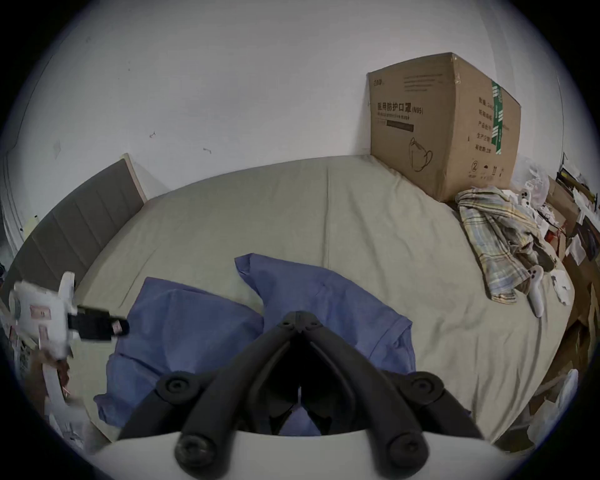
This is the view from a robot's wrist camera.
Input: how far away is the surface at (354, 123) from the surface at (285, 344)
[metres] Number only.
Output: 1.056
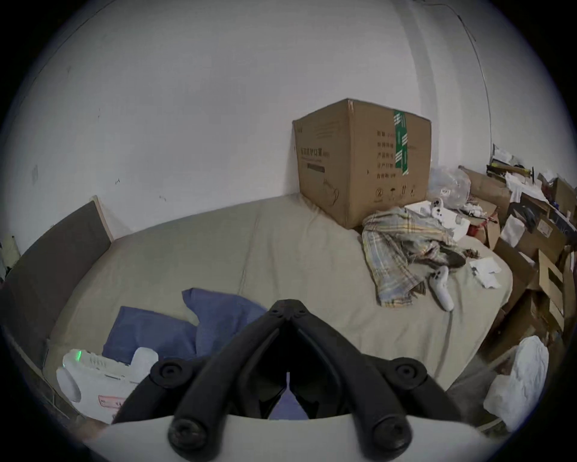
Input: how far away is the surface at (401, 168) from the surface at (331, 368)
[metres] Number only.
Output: 0.787
